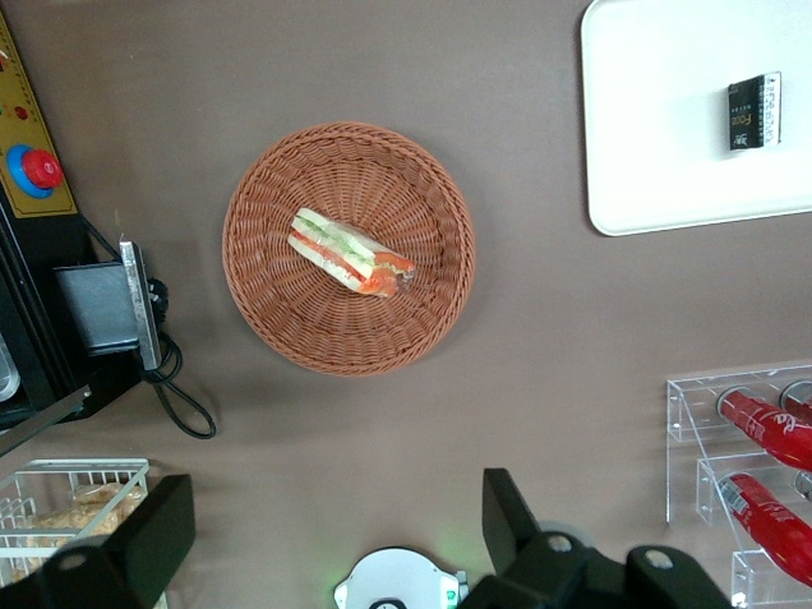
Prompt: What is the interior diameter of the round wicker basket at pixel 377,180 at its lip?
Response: approximately 27 centimetres

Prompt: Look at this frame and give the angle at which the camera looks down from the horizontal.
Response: approximately 76°

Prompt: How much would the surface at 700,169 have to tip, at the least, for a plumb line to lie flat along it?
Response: approximately 90°

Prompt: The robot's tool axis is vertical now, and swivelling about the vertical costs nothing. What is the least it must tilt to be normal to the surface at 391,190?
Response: approximately 2°

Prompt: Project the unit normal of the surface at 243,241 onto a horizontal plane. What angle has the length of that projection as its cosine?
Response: approximately 29°

